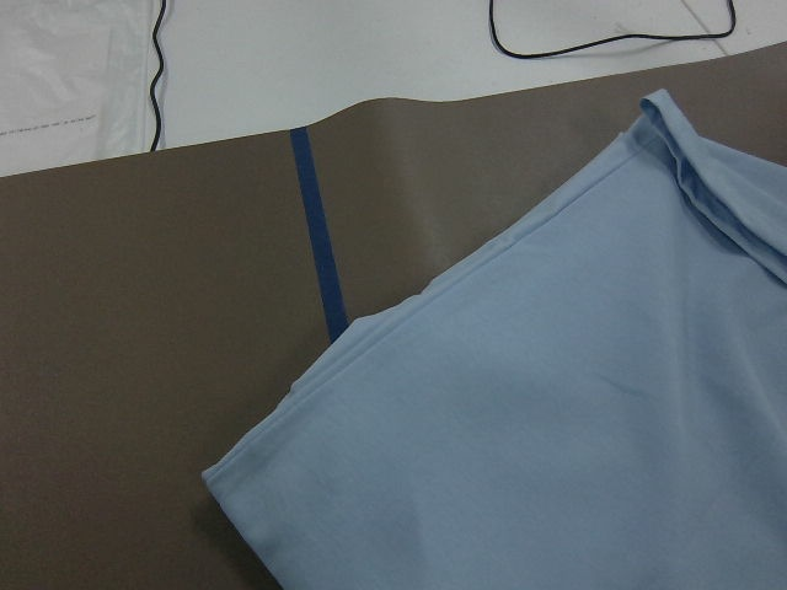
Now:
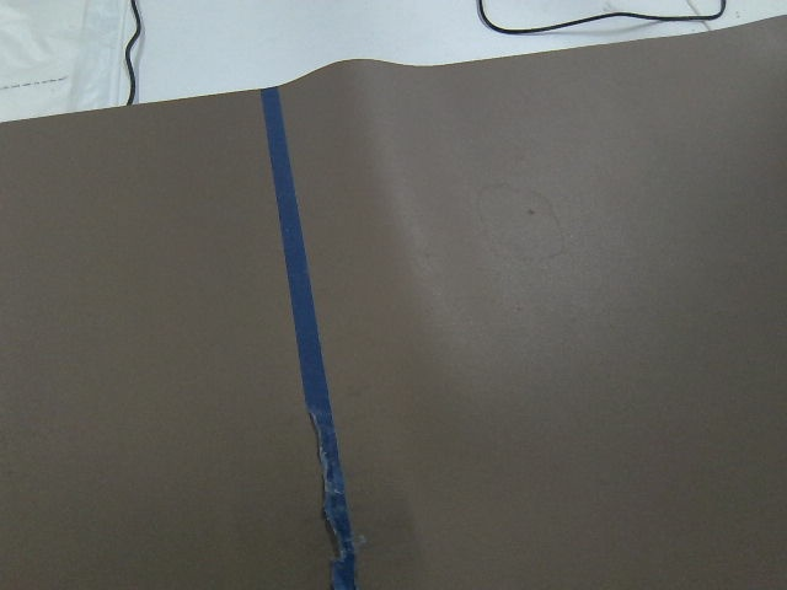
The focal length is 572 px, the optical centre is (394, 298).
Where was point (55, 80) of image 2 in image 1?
[83, 119]
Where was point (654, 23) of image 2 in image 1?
[666, 43]
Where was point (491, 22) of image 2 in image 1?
[504, 47]
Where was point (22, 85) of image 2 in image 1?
[51, 125]
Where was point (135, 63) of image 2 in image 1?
[160, 99]
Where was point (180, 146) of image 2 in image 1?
[214, 189]
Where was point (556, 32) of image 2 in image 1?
[568, 56]
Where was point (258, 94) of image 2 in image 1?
[288, 134]
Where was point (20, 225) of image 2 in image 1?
[65, 271]
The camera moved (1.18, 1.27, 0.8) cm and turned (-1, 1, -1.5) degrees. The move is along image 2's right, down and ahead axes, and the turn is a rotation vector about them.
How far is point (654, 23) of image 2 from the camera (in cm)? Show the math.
In image 1: (666, 43)
Lens distortion: small
With the camera's turn undone = (666, 43) rotated by (1, -1, 1.5) degrees = (663, 40)
Parallax in y = 40 - 23 = 17 px
Pixels from centre = 40 - 298 = -258 px
Depth = (focal length × move down - pixels from centre × move ahead) / parallax = (572 × 1.27 - (-258) × 0.8) / 17 = (726.44 - (-206.4)) / 17 = 932.84 / 17 = 54.9 cm
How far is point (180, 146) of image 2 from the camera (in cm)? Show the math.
In image 1: (214, 189)
Lens distortion: small
With the camera's turn undone = (214, 189) rotated by (1, -1, 1.5) degrees = (205, 173)
Parallax in y = 173 - 146 = 27 px
Pixels from centre = 173 - 298 = -125 px
Depth = (focal length × move down - pixels from centre × move ahead) / parallax = (572 × 1.27 - (-125) × 0.8) / 27 = (726.44 - (-100)) / 27 = 826.44 / 27 = 30.6 cm
